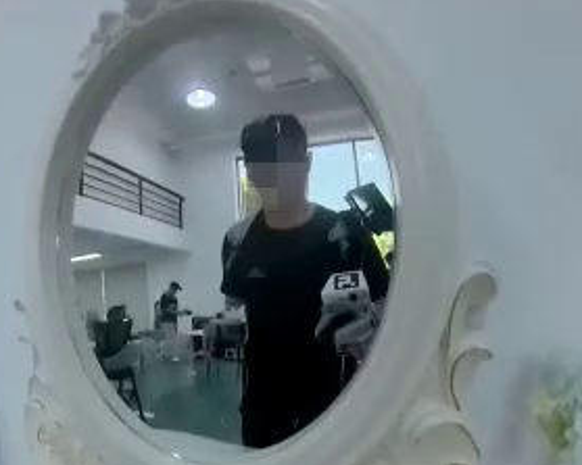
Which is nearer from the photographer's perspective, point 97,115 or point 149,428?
point 149,428

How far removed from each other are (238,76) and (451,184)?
0.280 m

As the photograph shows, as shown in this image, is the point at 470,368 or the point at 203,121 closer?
the point at 470,368

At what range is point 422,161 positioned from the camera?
0.984ft

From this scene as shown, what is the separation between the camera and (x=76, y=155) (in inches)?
17.03

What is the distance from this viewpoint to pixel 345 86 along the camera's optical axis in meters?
0.362

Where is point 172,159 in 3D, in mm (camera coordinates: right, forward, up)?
(-154, 418, 104)

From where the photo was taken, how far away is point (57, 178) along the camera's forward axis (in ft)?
1.348

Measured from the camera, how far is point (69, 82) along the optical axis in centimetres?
41.0

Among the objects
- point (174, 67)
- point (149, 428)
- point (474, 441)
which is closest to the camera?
point (474, 441)

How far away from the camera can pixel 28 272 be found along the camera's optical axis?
374 millimetres

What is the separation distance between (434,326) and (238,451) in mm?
259

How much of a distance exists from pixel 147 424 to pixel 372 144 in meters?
0.449

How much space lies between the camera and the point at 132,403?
362 millimetres

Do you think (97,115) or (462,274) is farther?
(97,115)

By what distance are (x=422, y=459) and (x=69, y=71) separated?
68.1cm

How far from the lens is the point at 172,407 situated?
13.82 inches

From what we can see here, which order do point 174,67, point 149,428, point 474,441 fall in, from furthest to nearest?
point 174,67 → point 149,428 → point 474,441

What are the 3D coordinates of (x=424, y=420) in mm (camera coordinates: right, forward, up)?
(132, 255, -159)

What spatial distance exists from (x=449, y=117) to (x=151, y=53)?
1.285 ft

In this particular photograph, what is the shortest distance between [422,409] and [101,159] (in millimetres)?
522

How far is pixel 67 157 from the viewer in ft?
1.383

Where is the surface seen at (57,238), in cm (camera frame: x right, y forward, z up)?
(-34.9, 40.5, 1.2)
